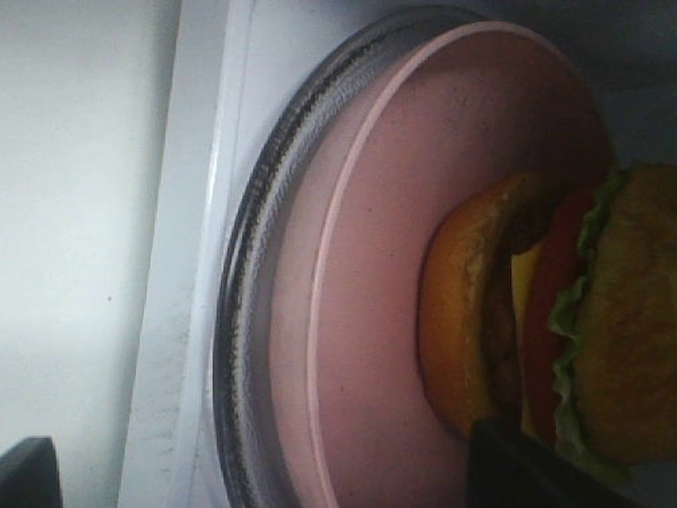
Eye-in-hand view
[request] Align with the burger located at (553, 325): left or right? Reply in plain English.
[reply] Easy: right.
[request] Figure out whether the pink plate located at (365, 338) lies left or right of the hand. Reply in plain English.
[reply] It's right for the pink plate located at (365, 338).
[request] How much does the wrist need to advance for the fingertips to be even with the pink plate located at (365, 338)? A rough figure will do. Reply in plain English.
[reply] 10 cm ahead.
[request] Along the gripper's axis, how far is the burger located at (553, 325) ahead of the jaws? A rough figure will do. Reply in plain English.
[reply] Around 7 cm forward.
